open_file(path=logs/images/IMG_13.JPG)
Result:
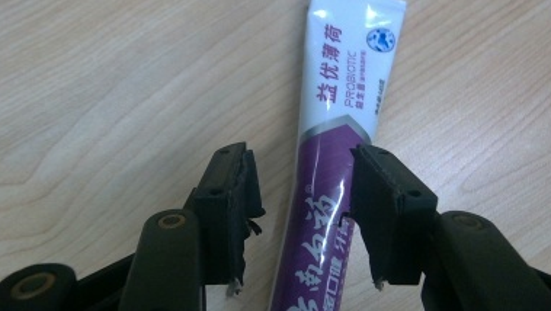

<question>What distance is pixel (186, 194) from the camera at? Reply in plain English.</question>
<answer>About 148 millimeters from the camera.</answer>
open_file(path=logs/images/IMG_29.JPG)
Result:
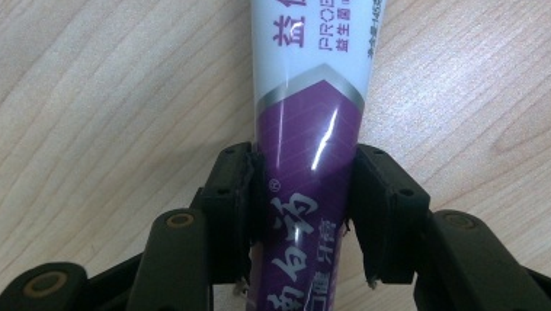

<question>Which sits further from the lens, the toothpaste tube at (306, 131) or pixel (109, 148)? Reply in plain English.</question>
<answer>Pixel (109, 148) is more distant.</answer>
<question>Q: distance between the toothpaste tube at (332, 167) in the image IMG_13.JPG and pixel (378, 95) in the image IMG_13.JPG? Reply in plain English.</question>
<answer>Approximately 39 millimeters.</answer>
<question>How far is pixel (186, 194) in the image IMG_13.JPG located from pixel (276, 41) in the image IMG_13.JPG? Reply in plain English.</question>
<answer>That's roughly 85 millimeters.</answer>
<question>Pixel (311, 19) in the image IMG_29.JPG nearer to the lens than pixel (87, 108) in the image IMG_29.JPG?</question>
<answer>yes</answer>
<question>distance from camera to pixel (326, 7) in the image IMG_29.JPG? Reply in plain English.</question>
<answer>The camera is 72 millimeters from pixel (326, 7) in the image IMG_29.JPG.</answer>
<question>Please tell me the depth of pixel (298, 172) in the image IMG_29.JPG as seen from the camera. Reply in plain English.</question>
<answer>Roughly 76 millimeters from the viewpoint.</answer>
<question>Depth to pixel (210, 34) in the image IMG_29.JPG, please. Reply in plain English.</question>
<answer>About 102 millimeters from the camera.</answer>
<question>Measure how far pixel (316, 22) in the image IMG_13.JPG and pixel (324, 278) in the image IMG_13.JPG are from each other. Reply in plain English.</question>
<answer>109 millimeters</answer>
